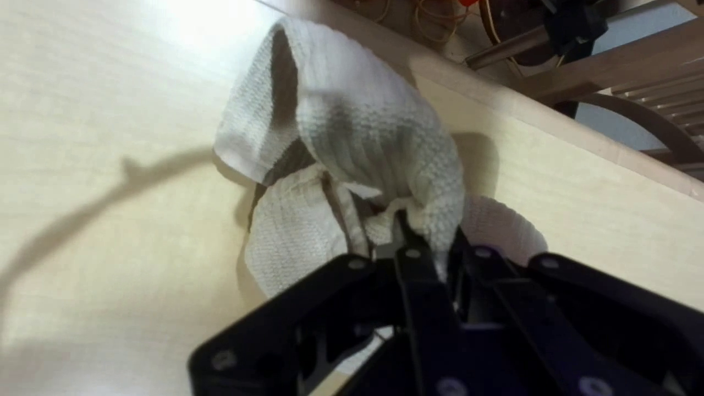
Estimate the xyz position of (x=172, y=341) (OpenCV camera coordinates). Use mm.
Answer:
(-106, 83, 237)

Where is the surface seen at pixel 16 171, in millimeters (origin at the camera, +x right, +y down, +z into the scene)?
(-167, -13, 200)

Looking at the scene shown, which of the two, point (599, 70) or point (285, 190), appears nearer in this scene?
point (285, 190)

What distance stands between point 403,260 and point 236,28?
0.595ft

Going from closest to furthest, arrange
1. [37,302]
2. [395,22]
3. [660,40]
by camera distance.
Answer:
[37,302], [660,40], [395,22]

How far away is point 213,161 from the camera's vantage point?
0.235 m

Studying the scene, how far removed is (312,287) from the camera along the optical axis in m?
0.110

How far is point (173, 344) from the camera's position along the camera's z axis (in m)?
0.237

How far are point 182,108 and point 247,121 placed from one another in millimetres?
42

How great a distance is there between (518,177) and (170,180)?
0.256 m

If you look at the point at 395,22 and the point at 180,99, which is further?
the point at 395,22

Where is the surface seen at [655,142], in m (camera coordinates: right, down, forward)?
(0.601, -0.114, 0.806)

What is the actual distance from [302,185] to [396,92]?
0.062m

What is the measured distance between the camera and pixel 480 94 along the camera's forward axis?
1.002ft

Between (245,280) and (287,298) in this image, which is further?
(245,280)

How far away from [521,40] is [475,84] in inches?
5.64

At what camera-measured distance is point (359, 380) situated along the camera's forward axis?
0.082 metres

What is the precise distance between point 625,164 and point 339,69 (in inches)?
13.42

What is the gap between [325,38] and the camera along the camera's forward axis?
0.524 ft

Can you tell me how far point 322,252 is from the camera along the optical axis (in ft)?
0.565

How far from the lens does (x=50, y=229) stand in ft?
0.681

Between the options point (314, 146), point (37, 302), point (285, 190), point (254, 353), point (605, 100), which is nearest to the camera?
point (254, 353)

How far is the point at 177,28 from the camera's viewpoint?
0.221 m
